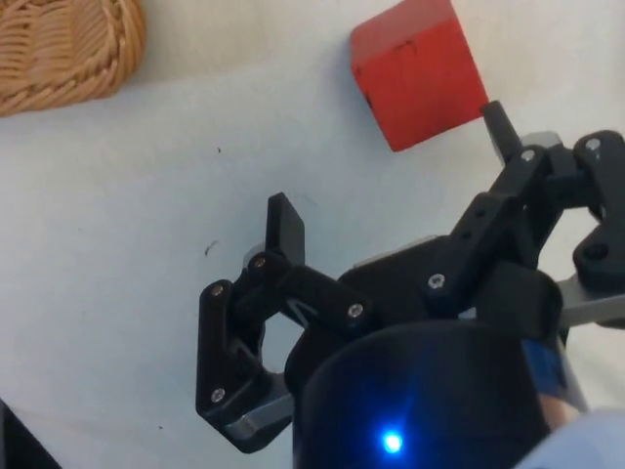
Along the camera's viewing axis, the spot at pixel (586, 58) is 30.1cm out.
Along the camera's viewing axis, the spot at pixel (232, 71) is 31.6cm out.
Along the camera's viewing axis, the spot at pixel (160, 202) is 37.2cm out.
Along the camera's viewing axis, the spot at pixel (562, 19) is 29.0cm out.
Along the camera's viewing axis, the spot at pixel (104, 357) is 46.9cm out.
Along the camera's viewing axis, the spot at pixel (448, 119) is 27.0cm out.
